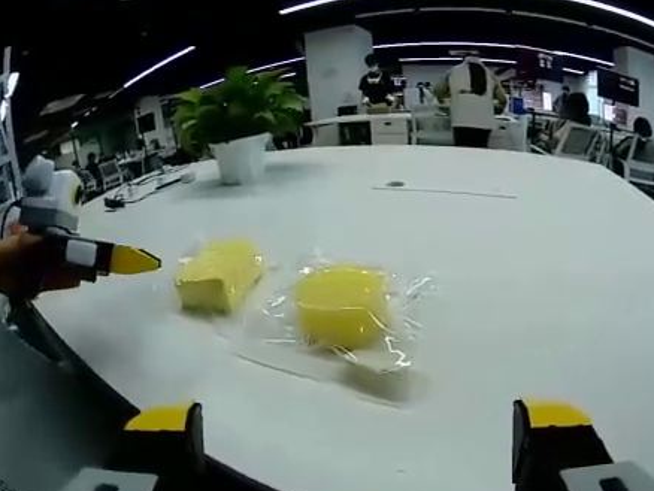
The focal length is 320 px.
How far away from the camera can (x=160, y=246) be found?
1.715 feet

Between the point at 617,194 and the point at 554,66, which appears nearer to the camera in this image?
the point at 617,194

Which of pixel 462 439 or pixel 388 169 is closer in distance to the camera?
pixel 462 439

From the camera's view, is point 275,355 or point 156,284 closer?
point 275,355

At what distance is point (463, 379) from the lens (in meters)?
0.197

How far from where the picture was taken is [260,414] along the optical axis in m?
0.197

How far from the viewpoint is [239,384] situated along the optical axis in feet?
0.736

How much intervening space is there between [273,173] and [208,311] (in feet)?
2.180

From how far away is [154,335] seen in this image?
0.958 feet

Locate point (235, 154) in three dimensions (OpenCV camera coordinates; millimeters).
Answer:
(-249, -245, 797)

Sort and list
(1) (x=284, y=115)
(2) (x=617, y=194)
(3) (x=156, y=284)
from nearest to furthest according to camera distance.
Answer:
(3) (x=156, y=284), (2) (x=617, y=194), (1) (x=284, y=115)

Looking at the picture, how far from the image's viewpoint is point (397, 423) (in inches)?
6.92

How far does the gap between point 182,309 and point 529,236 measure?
1.510 feet

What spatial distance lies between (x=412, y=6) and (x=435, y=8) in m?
0.355

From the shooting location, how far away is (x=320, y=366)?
0.764ft

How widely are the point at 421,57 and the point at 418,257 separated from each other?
6.491 m

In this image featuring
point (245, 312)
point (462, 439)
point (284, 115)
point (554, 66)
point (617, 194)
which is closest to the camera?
point (462, 439)

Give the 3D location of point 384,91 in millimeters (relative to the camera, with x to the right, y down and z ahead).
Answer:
(710, -2042, 3751)

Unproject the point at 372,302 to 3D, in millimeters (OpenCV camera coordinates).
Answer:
(35, 43, 237)

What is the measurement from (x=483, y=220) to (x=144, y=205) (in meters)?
0.951

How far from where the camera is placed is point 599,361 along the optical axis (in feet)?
0.557

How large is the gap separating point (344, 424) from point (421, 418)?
0.051m

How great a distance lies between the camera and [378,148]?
3.727 feet
